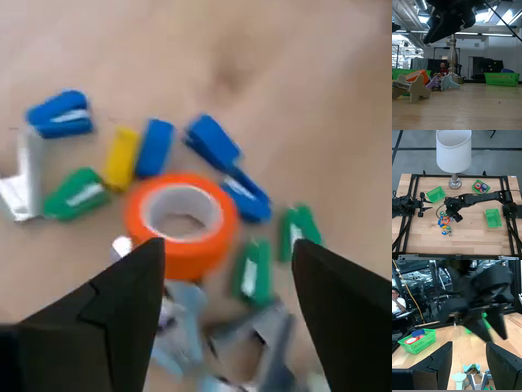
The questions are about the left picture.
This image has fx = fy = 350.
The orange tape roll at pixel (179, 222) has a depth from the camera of 231 mm.
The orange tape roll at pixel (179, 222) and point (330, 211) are 108 mm apart.
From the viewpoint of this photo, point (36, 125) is 219 mm away.
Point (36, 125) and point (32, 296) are 103 mm apart.
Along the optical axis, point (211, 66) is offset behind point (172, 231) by 39 mm.
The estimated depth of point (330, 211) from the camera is 249 mm.
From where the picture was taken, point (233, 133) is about 255 mm away.
